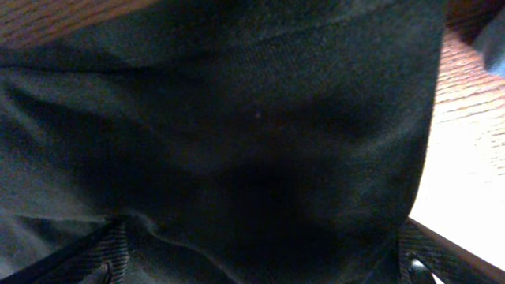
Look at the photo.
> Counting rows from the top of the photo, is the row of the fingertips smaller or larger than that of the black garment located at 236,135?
Larger
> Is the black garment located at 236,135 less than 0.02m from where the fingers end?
No
